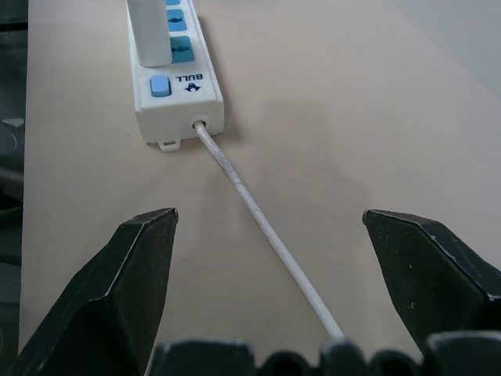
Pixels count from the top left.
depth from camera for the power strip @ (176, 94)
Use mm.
Close to 207 millimeters.

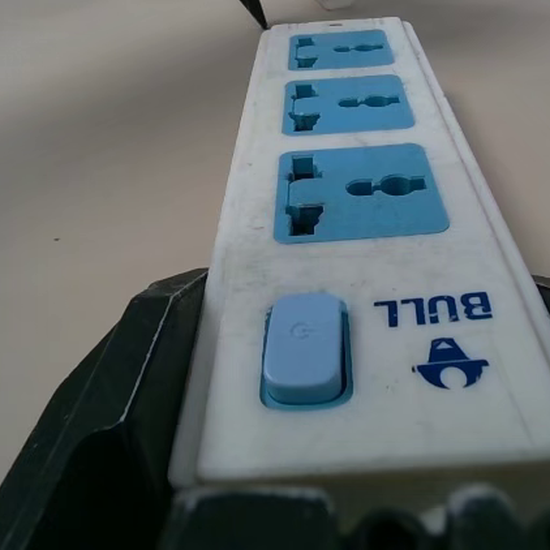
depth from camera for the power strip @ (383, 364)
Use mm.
Close to 71 millimeters.

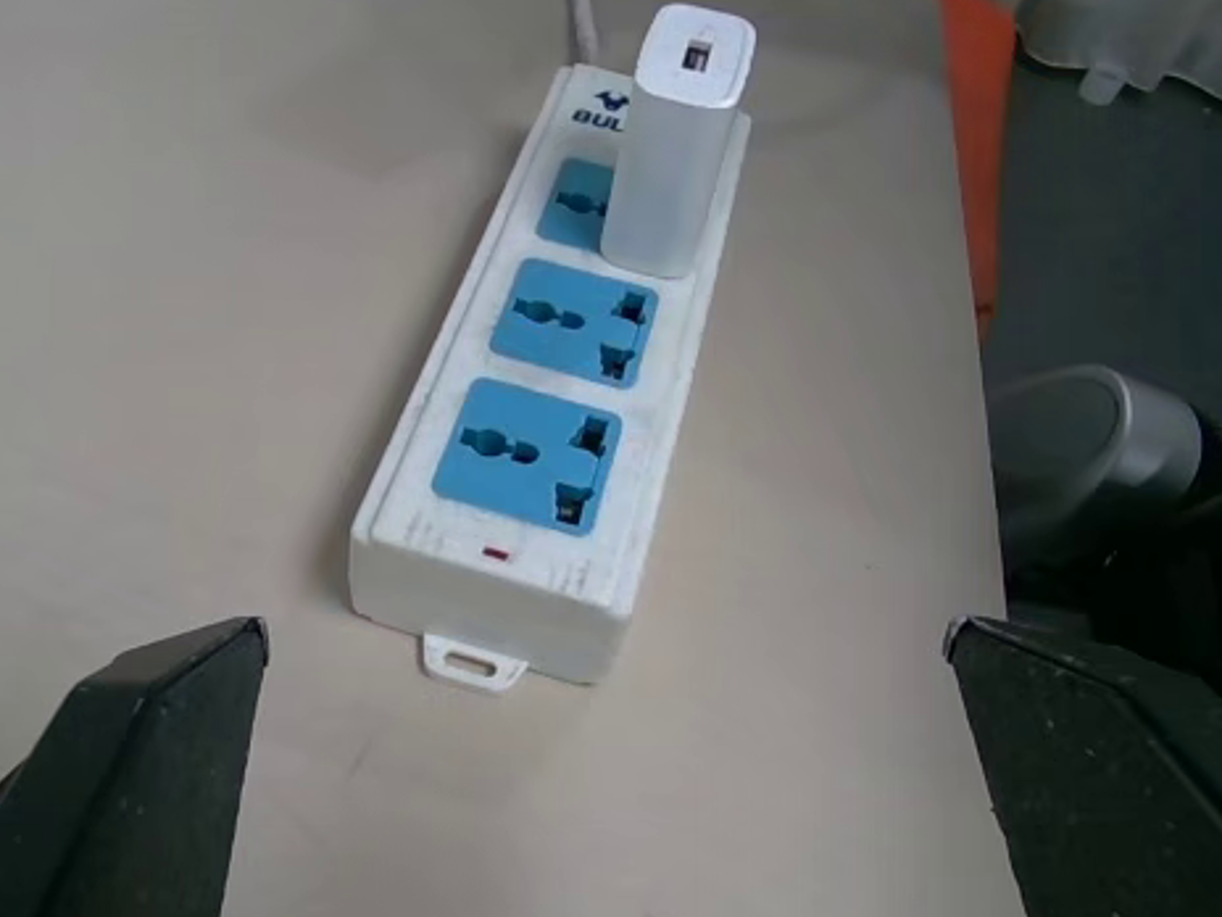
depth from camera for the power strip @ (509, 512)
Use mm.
Close to 201 millimeters.

